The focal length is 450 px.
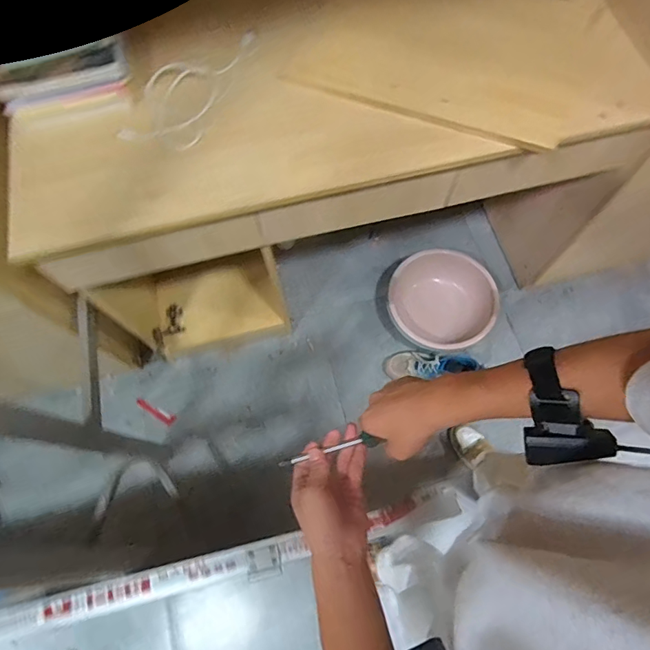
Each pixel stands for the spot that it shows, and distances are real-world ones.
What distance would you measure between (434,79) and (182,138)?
458 mm

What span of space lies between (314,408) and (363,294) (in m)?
0.400

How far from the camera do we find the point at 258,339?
1.416 metres

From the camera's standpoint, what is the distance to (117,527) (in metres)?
1.086

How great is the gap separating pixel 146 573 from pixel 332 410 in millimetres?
805

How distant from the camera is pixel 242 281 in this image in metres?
1.382

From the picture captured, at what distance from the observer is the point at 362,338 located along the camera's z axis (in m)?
1.422

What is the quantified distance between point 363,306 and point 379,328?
91 millimetres

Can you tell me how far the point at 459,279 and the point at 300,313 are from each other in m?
0.500

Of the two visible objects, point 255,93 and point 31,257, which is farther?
point 255,93

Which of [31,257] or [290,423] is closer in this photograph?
[31,257]

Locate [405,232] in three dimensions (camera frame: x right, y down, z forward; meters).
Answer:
(0.270, -0.309, 1.501)

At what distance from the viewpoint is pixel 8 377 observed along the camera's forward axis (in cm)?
103.3

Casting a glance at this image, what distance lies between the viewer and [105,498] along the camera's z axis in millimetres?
1083

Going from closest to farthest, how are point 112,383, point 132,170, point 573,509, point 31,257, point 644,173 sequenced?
point 573,509 < point 31,257 < point 132,170 < point 112,383 < point 644,173

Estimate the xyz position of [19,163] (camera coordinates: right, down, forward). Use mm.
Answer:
(-518, -274, 763)

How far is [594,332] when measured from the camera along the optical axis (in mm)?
1369

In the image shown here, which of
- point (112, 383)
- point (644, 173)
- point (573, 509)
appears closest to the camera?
point (573, 509)

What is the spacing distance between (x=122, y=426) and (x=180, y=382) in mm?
262

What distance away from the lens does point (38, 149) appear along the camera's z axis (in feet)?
2.513

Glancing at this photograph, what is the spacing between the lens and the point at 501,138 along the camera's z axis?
776 mm

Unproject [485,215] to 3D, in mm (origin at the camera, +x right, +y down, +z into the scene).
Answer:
(527, -359, 1481)

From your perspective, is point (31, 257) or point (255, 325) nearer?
point (31, 257)
